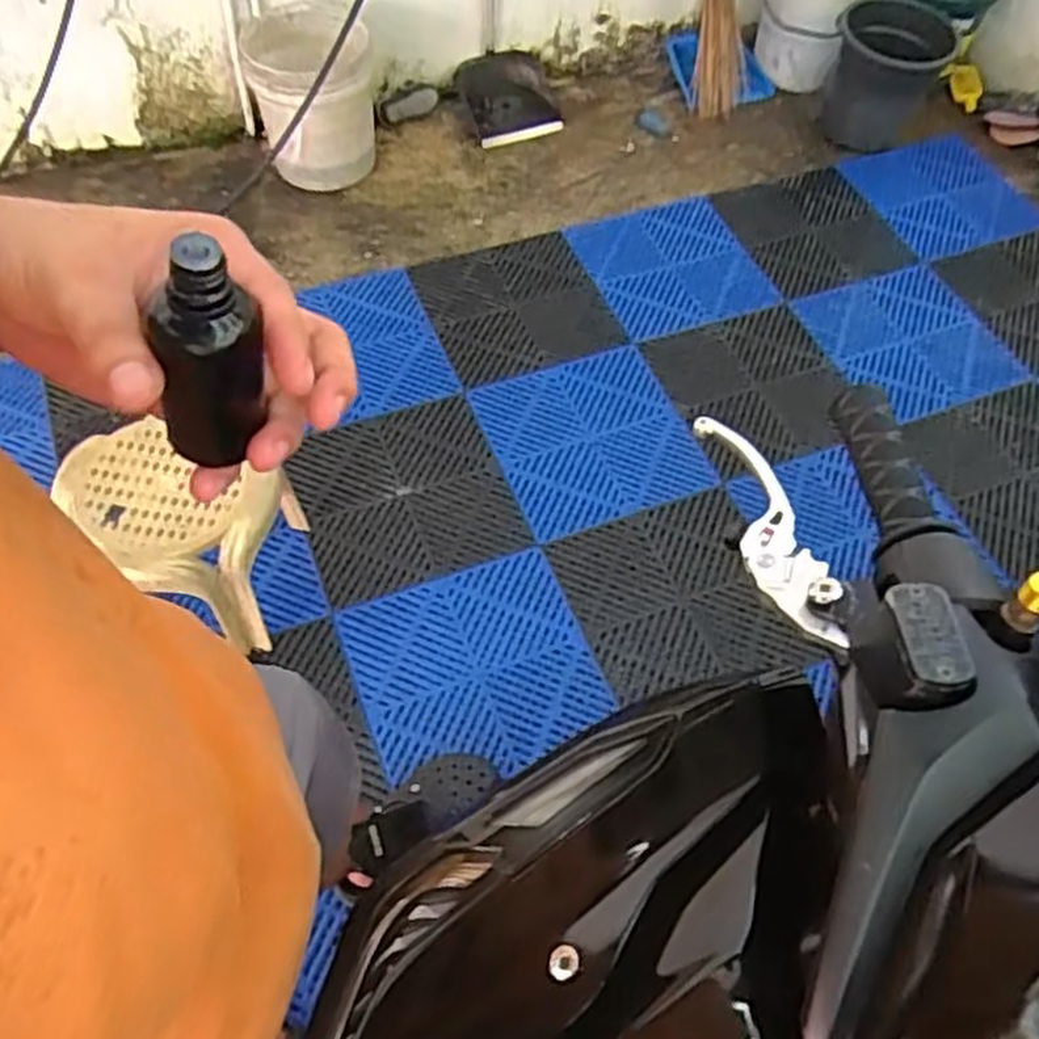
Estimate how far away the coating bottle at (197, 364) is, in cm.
29.8
